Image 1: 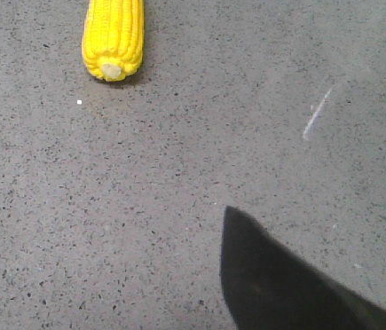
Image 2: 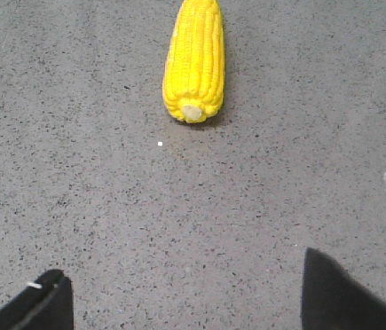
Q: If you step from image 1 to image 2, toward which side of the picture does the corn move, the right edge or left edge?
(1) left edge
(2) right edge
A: 2
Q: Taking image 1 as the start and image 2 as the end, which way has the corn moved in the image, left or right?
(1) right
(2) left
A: 1
